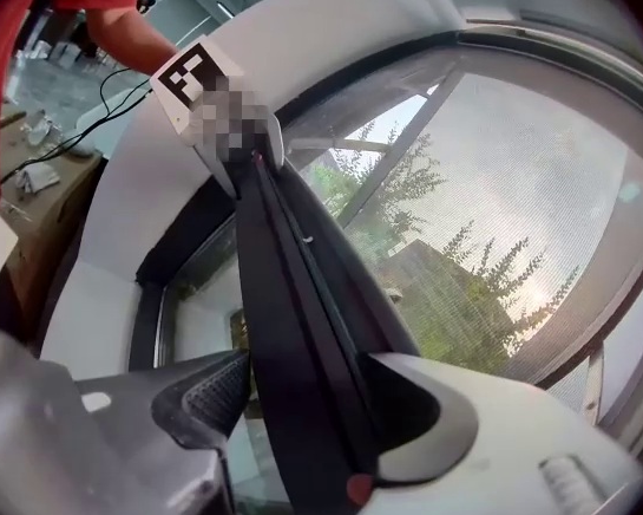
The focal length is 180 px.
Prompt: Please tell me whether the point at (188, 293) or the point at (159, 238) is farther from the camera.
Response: The point at (188, 293).

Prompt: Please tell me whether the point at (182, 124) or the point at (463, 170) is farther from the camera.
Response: The point at (463, 170).

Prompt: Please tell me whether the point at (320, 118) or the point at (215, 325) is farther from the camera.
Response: The point at (215, 325).

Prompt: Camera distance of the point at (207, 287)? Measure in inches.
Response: 26 inches.

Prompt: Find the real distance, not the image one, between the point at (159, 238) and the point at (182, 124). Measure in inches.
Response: 19 inches.

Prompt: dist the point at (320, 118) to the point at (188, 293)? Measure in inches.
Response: 32 inches.

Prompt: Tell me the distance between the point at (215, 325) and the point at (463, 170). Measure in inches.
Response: 43 inches.

